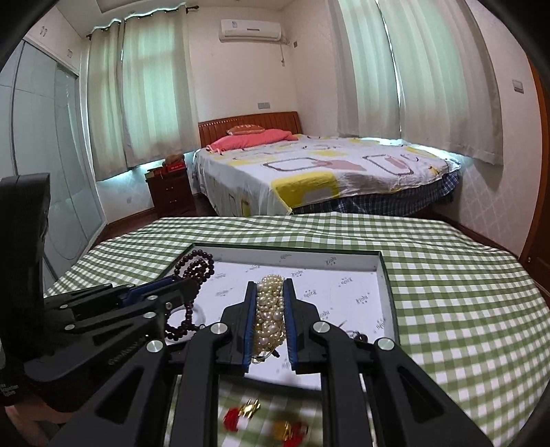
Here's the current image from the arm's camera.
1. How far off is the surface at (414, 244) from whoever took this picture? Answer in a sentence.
The depth is 326mm.
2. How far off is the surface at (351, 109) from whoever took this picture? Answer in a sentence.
The depth is 1640mm.
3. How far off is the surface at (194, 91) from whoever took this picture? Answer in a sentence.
The depth is 1861mm.
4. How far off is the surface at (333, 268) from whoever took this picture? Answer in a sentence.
The depth is 314mm.
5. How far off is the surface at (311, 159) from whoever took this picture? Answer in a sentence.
The depth is 865mm.
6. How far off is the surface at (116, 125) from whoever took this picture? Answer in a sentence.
The depth is 1604mm.
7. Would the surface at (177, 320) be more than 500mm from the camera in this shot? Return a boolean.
false
